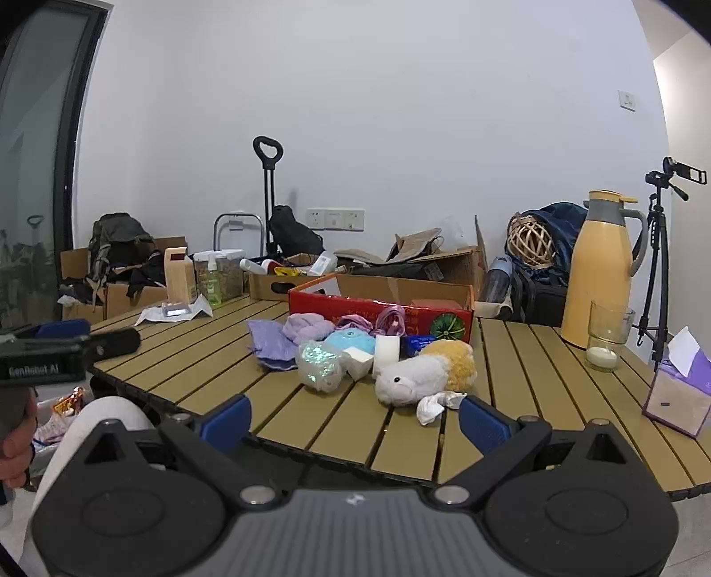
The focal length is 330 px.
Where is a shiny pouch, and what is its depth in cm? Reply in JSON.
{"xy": [319, 364], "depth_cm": 38.2}
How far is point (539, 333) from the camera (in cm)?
60.5
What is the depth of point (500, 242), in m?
1.150
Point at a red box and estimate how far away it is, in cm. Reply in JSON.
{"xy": [378, 310], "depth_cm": 53.7}
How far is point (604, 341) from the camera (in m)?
0.424
